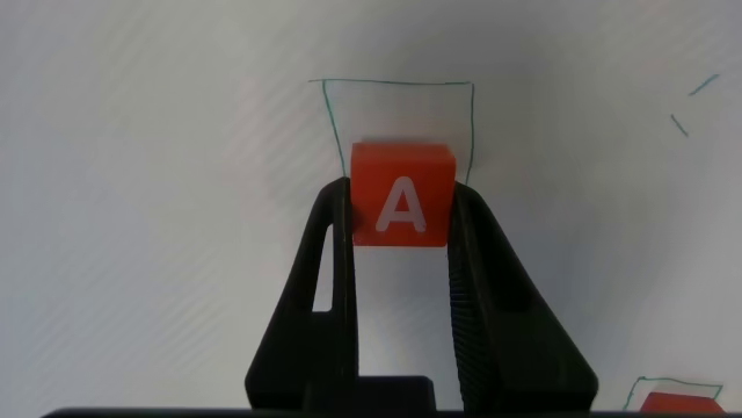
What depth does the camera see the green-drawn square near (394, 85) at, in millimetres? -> Its depth is about 119 millimetres.
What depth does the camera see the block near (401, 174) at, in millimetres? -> Its depth is about 105 millimetres.
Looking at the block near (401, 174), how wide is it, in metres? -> Somewhere near 0.029 metres.
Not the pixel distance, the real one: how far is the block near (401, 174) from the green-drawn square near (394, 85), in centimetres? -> About 3.3 centimetres.
